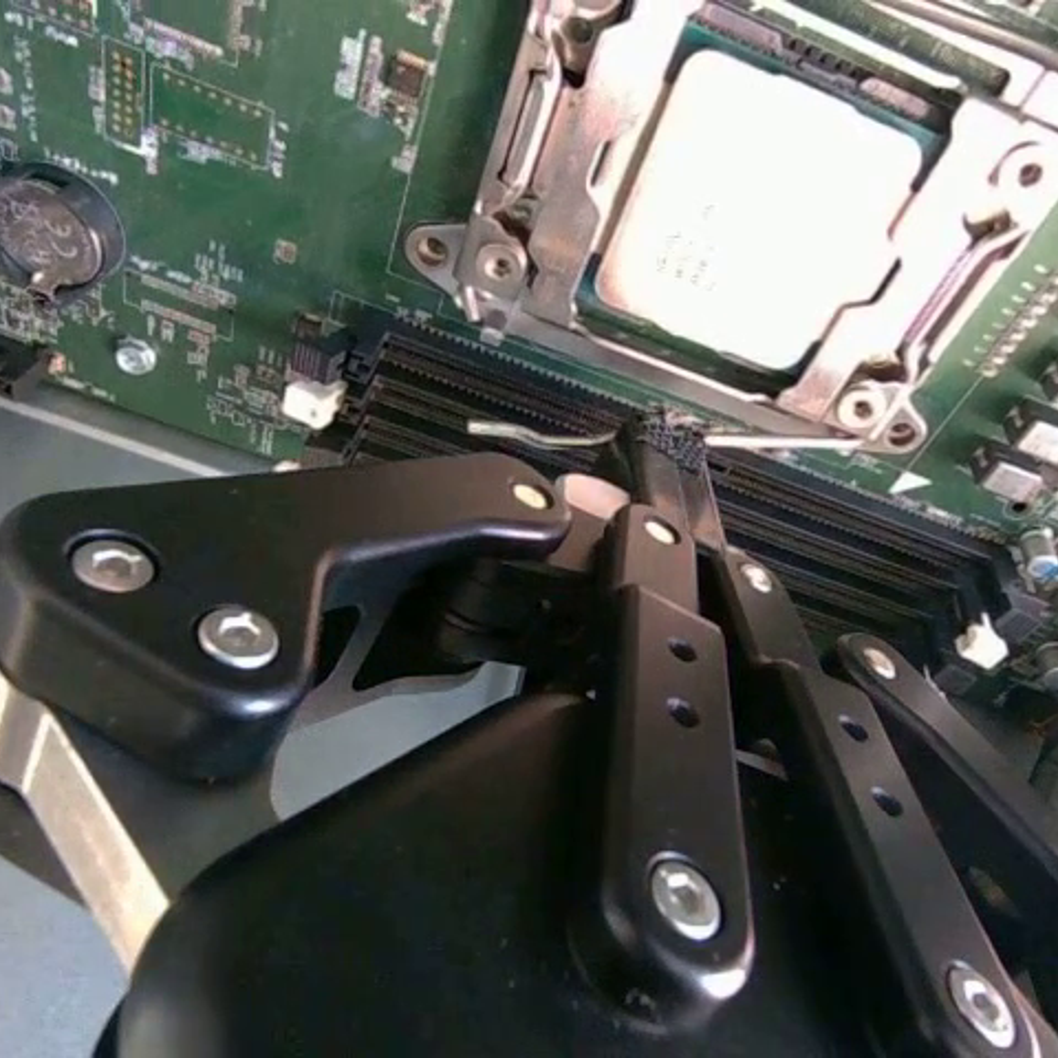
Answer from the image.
the covered cpu_width: 43 mm
depth reading for the covered cpu: 134 mm
